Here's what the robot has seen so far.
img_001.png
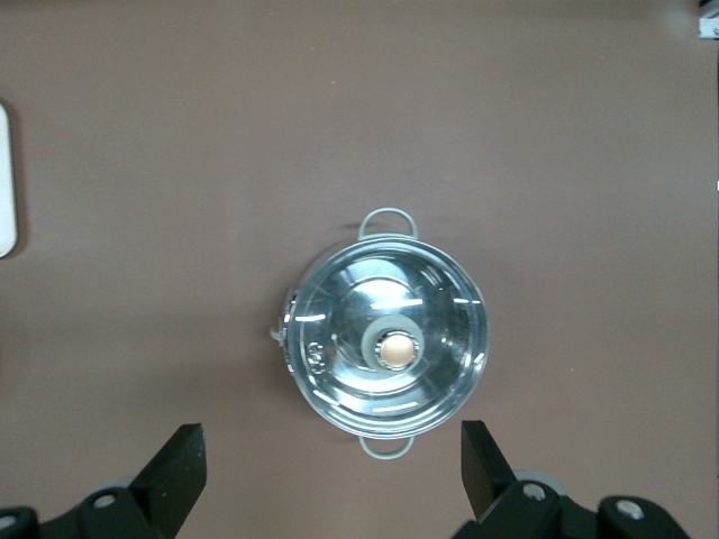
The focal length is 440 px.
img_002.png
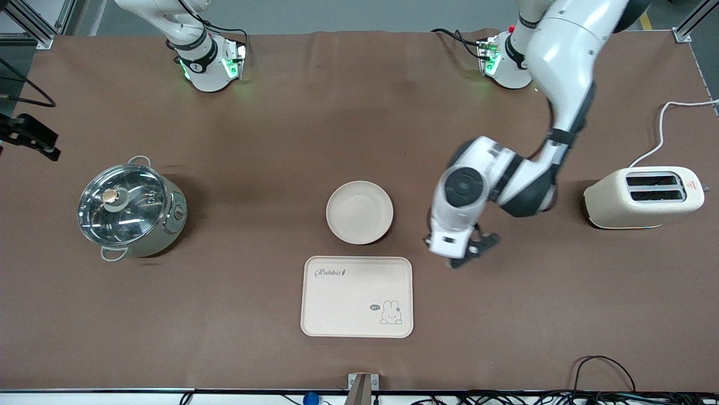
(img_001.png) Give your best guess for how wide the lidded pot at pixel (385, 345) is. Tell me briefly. My estimate is 24.6 centimetres.
